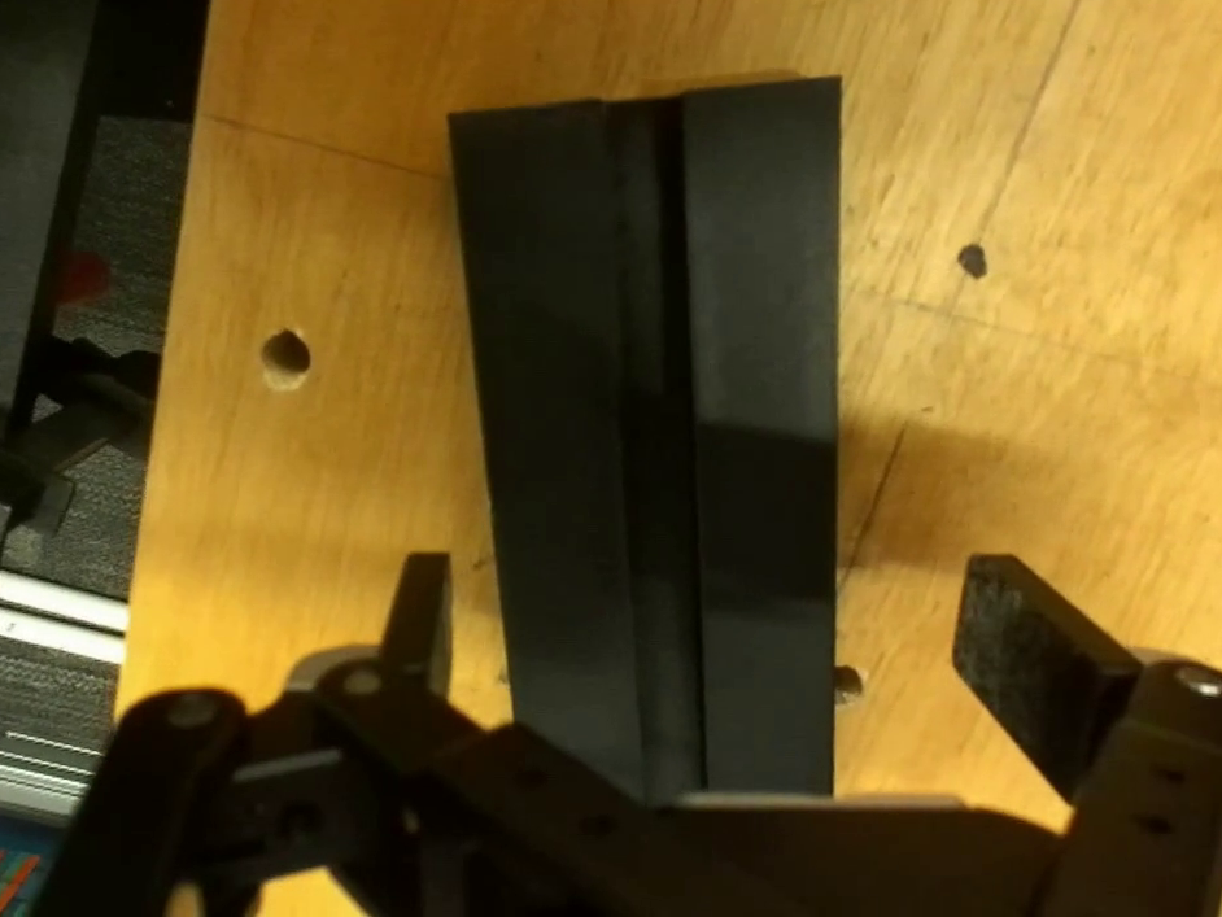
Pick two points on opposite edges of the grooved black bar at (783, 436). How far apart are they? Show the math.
Real size ≈ 2.5 cm
Edges: (697, 436), (837, 436)
Size in the image = 837 − 697 = 140 px
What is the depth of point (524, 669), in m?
0.187
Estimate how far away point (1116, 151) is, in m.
0.167
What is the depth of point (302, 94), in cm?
17.0
